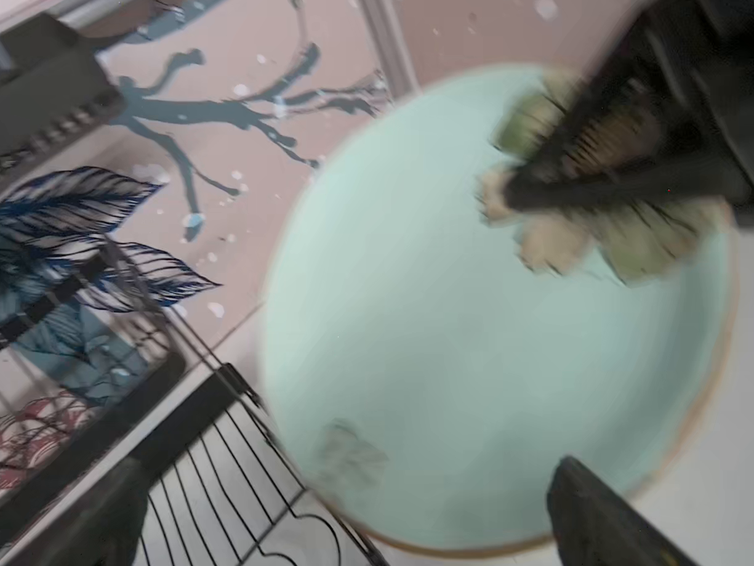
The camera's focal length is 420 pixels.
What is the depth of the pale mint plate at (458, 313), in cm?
18.0
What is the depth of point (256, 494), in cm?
38.9
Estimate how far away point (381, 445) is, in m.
0.170
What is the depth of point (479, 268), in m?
0.180
